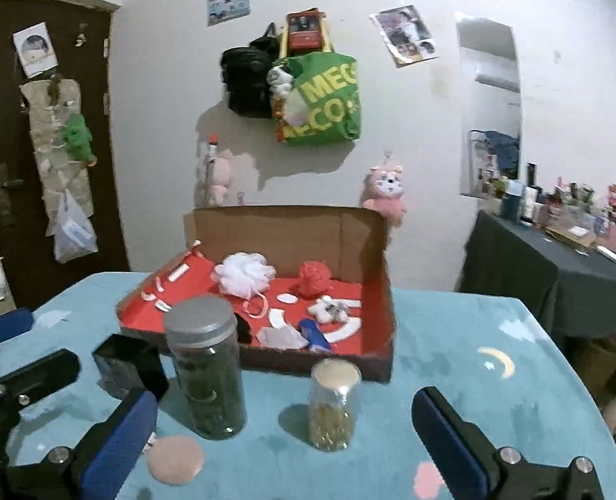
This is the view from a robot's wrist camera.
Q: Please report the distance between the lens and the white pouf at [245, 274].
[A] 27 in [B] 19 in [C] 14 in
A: B
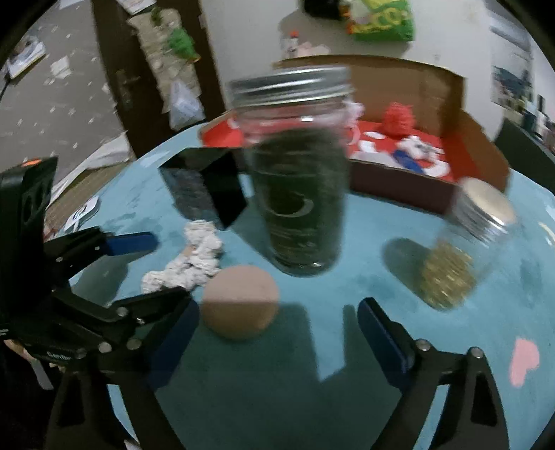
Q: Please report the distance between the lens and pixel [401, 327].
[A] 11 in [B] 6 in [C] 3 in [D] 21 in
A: C
